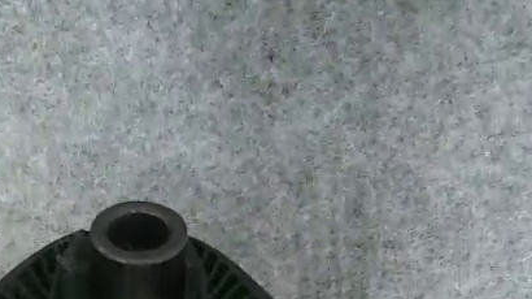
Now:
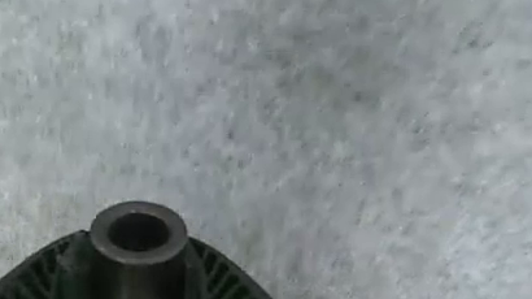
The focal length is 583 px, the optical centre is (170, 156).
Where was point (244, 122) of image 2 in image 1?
[284, 41]
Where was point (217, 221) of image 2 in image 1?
[256, 163]
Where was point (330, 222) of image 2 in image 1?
[393, 154]
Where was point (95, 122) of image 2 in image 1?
[102, 57]
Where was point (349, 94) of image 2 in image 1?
out of view
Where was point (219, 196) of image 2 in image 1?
[258, 134]
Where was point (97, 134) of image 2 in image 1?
[106, 71]
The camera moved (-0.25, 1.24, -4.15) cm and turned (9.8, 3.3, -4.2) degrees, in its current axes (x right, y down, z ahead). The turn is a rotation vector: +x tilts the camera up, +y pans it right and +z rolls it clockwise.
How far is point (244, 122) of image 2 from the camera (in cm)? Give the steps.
Match in image 1: (284, 41)
Lens distortion: small
Corrected for the turn = (284, 41) rotated by (-9.8, -3.3, 4.2) degrees = (252, 150)
Shift in y = 150 − 122 = 28 px
Pixels from centre = 150 − 156 = -6 px
Depth = (focal length × move down − pixels from centre × move ahead) ÷ shift = (583 × 1.24 − (-6) × (-4.15)) ÷ 28 = (722.92 − 24.9) ÷ 28 = 698.02 ÷ 28 = 24.9 cm
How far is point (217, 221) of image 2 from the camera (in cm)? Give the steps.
Match in image 1: (256, 163)
Lens distortion: small
Corrected for the turn = (256, 163) rotated by (-9.8, -3.3, 4.2) degrees = (219, 269)
Shift in y = 269 − 221 = 48 px
Pixels from centre = 269 − 156 = 113 px
Depth = (focal length × move down − pixels from centre × move ahead) ÷ shift = (583 × 1.24 − 113 × (-4.15)) ÷ 48 = (722.92 − (-468.95)) ÷ 48 = 1191.87 ÷ 48 = 24.8 cm
